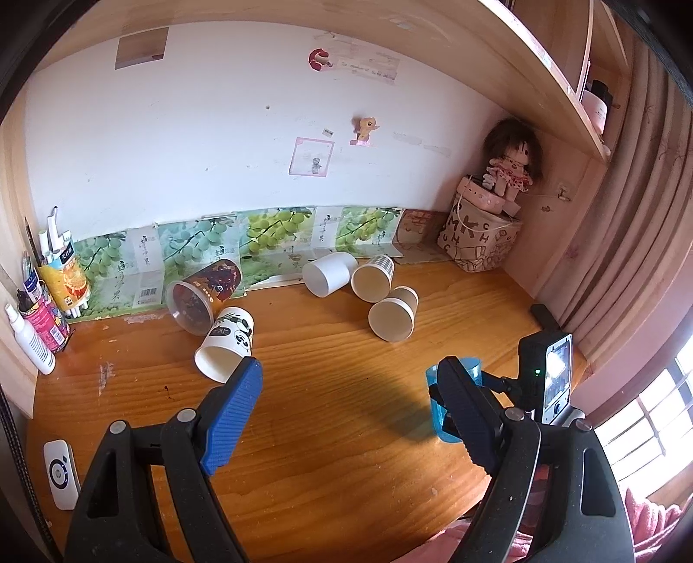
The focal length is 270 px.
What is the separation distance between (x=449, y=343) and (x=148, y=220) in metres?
0.581

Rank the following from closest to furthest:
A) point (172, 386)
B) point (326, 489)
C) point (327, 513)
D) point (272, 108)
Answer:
point (327, 513) → point (326, 489) → point (172, 386) → point (272, 108)

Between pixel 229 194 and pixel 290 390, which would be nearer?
pixel 290 390

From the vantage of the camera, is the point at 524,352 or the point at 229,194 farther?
the point at 229,194

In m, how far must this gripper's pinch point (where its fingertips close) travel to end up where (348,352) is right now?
0.269

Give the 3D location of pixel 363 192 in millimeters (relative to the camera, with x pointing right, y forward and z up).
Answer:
(33, 527, 202)

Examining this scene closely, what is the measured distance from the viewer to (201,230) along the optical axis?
0.423m

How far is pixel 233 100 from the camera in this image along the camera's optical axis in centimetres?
30.2

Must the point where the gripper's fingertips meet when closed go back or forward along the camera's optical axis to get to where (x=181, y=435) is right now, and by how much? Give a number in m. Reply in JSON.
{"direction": "back", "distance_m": 0.068}

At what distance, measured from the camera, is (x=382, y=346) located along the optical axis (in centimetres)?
41.6

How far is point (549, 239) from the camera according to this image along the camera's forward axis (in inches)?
22.43

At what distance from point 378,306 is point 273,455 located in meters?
0.259

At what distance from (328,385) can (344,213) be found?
351 mm

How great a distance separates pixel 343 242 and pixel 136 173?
453 mm

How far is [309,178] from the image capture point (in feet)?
1.502

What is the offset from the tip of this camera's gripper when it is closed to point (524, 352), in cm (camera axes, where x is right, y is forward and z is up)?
(14.5, 4.8, -1.6)

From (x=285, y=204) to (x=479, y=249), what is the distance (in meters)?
0.473

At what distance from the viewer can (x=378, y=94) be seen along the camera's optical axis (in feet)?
1.269

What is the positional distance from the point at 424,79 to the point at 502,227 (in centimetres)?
39.6

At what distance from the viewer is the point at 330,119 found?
15.48 inches

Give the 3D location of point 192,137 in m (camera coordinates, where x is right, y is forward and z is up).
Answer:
(-0.240, 0.311, 0.235)

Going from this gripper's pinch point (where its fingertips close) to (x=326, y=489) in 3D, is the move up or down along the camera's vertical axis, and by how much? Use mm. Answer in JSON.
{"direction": "down", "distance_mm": 188}

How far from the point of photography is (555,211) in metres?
0.535

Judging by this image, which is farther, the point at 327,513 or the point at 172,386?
the point at 172,386

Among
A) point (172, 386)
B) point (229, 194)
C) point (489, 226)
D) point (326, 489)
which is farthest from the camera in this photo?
point (489, 226)

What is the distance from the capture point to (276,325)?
0.402m

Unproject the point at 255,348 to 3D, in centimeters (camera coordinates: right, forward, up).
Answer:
(-13.3, 36.2, -8.5)
